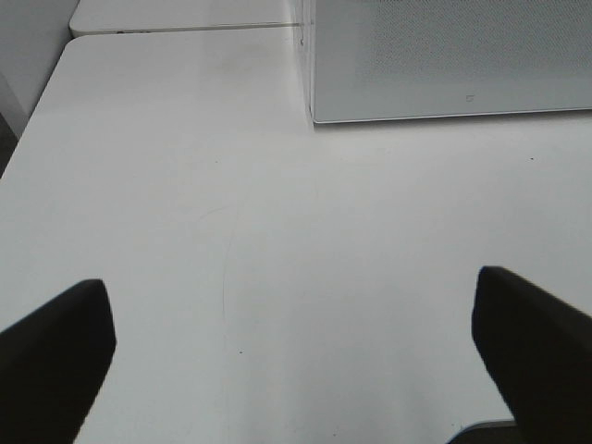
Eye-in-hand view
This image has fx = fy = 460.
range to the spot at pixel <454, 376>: 36 cm
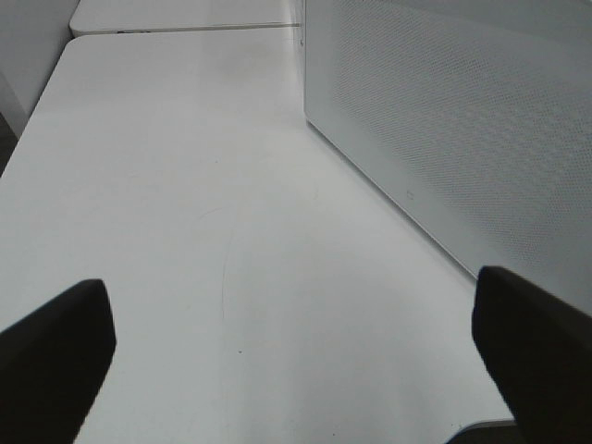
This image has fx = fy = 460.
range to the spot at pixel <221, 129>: 54 cm
